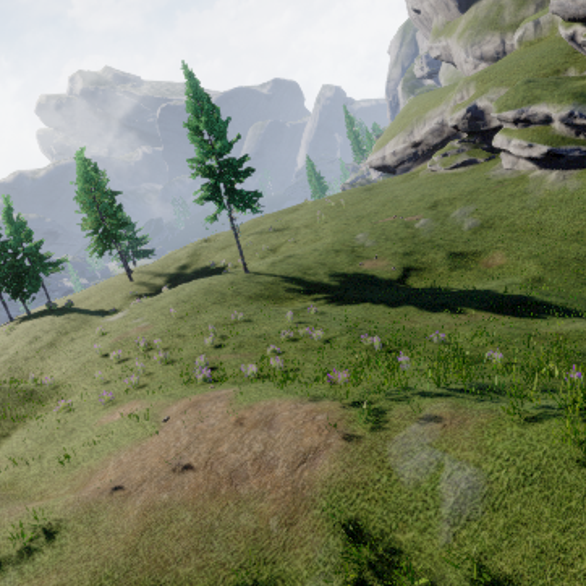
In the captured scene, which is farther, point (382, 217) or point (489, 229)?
point (382, 217)

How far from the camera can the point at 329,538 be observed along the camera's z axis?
11925mm

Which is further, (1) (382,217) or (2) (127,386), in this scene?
(1) (382,217)

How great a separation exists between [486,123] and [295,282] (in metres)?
28.8

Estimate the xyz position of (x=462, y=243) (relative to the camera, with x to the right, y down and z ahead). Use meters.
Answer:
(11.33, -3.57, 36.27)

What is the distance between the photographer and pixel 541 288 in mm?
29009

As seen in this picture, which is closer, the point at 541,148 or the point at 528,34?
the point at 541,148

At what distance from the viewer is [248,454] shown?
14.4 m

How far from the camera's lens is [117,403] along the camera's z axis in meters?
21.1

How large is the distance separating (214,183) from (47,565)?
2645 centimetres

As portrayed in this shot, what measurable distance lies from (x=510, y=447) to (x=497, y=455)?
13.2 inches

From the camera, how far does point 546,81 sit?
42.7 metres

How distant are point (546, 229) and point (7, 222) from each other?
4109 cm

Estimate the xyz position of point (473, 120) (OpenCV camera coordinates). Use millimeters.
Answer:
(17609, -17168, 50898)

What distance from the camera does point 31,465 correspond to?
61.6 ft

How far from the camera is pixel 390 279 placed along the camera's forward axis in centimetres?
3354

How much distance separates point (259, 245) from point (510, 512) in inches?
1548

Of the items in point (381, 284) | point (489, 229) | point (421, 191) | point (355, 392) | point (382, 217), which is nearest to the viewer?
point (355, 392)

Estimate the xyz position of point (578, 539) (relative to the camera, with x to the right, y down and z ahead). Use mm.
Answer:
(4806, 4102, 10069)

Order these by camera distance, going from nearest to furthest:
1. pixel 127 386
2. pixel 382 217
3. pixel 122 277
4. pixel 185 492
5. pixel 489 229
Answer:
pixel 185 492 < pixel 127 386 < pixel 489 229 < pixel 382 217 < pixel 122 277

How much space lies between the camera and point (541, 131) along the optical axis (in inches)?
1582

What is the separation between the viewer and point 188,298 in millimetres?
34246

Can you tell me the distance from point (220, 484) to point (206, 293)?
21.6m
